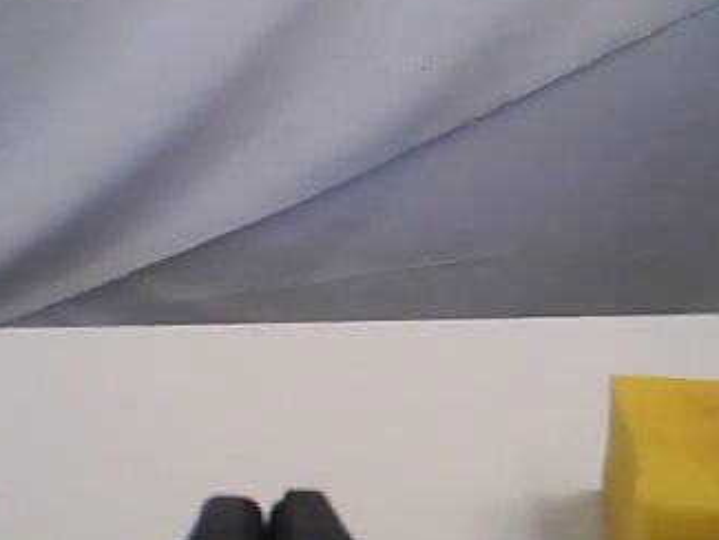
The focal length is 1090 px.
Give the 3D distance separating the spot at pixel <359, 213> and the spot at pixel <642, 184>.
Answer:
0.34 m.
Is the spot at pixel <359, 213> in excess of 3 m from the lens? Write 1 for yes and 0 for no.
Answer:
0
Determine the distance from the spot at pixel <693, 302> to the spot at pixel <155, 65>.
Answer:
0.72 m.
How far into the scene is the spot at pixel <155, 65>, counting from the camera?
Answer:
1.12 m.
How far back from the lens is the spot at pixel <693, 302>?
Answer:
1.38 m.
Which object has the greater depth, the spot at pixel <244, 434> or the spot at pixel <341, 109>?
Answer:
The spot at pixel <341, 109>.
